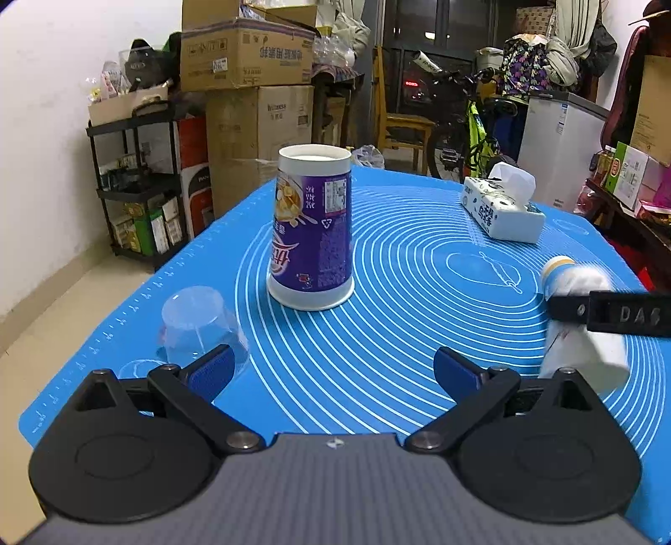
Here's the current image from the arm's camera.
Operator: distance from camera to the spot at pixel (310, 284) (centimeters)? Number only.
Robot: 24.9
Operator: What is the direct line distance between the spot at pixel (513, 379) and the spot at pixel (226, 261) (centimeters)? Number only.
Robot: 29.2
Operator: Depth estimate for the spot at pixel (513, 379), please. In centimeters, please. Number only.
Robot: 8.1
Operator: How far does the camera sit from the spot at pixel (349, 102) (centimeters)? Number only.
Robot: 170.9
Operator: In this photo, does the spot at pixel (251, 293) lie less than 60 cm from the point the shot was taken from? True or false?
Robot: true
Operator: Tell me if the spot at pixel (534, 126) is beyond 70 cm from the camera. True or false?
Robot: true
